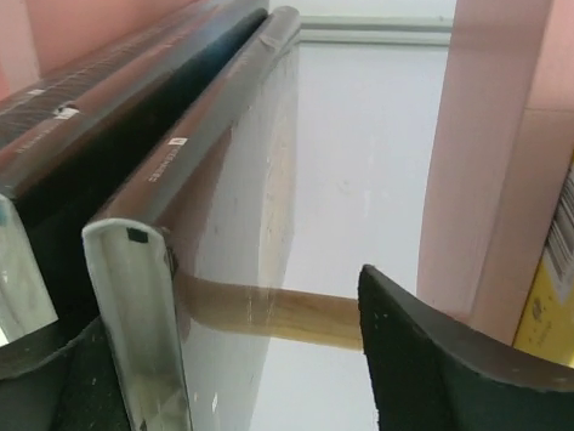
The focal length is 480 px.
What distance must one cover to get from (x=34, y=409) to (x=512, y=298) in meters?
0.14

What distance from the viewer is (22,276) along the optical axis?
0.325ft

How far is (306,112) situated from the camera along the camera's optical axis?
25.24 inches

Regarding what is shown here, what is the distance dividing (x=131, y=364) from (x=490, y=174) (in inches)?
4.88

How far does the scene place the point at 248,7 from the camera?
0.764 ft

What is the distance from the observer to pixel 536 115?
0.13 meters

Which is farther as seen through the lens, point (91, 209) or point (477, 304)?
point (477, 304)

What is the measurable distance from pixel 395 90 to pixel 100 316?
58.7 cm

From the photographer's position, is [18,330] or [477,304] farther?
[477,304]

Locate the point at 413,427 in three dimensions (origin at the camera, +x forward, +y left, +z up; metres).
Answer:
(0.098, -0.026, -0.043)

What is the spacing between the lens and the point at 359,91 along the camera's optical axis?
635 millimetres

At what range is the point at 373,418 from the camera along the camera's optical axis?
0.55 m

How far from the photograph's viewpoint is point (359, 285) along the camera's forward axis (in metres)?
0.15

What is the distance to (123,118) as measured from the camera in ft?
0.41

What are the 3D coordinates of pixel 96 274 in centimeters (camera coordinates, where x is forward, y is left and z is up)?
(9.2, 3.8, -1.2)

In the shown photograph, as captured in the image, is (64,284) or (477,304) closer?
(64,284)

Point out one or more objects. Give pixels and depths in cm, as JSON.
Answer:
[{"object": "wooden shelf post", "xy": [283, 312], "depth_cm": 28.8}]

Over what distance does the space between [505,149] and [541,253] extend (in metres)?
0.04
